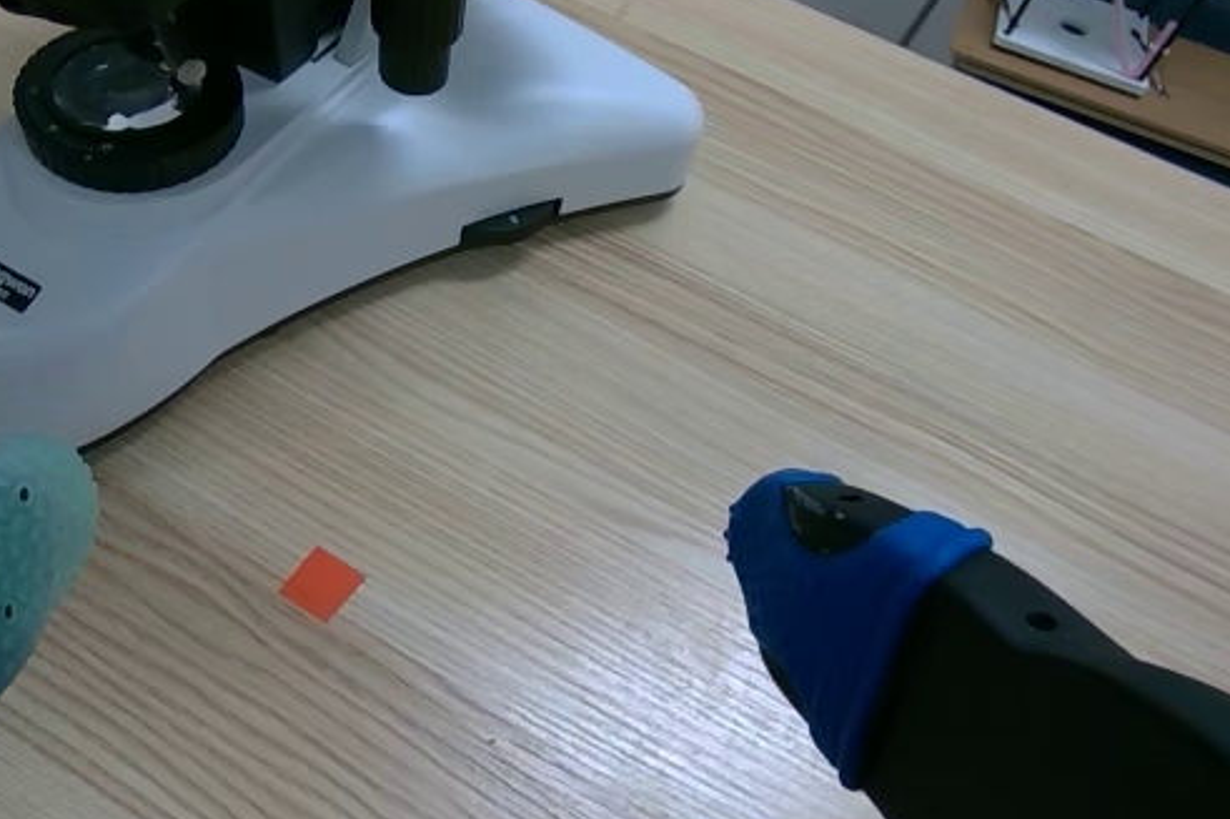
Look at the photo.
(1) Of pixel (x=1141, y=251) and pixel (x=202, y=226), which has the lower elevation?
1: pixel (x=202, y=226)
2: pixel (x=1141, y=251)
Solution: 2: pixel (x=1141, y=251)
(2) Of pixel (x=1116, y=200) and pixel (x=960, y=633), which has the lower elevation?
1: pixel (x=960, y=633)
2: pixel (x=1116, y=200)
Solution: 2: pixel (x=1116, y=200)
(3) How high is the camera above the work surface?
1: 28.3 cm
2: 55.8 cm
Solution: 1: 28.3 cm
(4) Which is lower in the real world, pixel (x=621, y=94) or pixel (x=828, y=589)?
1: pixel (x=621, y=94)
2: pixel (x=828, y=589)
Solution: 1: pixel (x=621, y=94)
